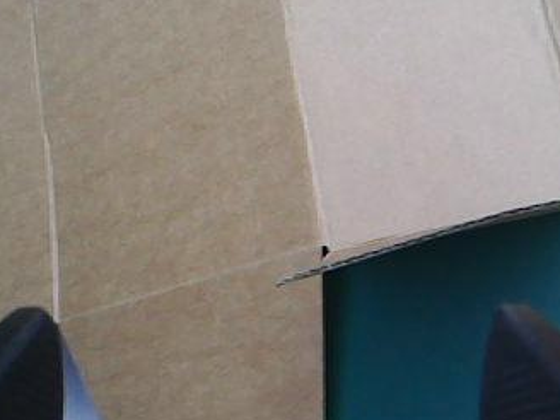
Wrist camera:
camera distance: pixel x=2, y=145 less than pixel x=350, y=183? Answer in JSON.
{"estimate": false}
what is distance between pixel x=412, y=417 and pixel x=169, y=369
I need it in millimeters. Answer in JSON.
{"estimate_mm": 119}
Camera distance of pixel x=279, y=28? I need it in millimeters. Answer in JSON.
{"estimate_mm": 372}
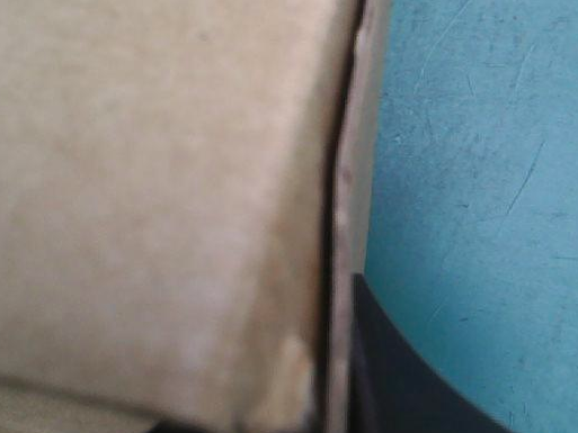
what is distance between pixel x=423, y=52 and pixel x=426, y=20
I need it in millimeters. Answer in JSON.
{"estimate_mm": 18}
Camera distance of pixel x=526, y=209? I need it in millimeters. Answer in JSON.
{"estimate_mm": 271}
